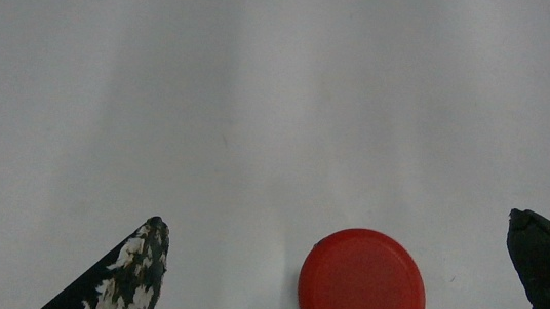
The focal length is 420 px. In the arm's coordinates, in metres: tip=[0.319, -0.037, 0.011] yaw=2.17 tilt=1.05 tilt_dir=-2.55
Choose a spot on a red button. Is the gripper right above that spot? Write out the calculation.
Red button: pixel (361, 295)
Going straight down, the gripper lands at: (335, 261)
Error right in the image ~ 0.007 m
Error up in the image ~ -0.011 m
Image right, in the arm's axes = (cos(yaw), sin(yaw)) = (cos(2.17), sin(2.17)) = (-0.564, 0.826)
Image up, in the arm's axes = (-sin(yaw), cos(yaw)) = (-0.826, -0.564)
Move = error right * image right + error up * image up = 0.007 * (-0.564, 0.826) + (-0.011) * (-0.826, -0.564) = (0.005, 0.012) m
New position = tip + move = (0.319, -0.037) + (0.005, 0.012) = (0.324, -0.025) m
Length of the move = sqrt(0.005**2 + 0.012**2) = 0.013 m
Lined up (within 0.02 m)? 0.013 < 0.02, so yes
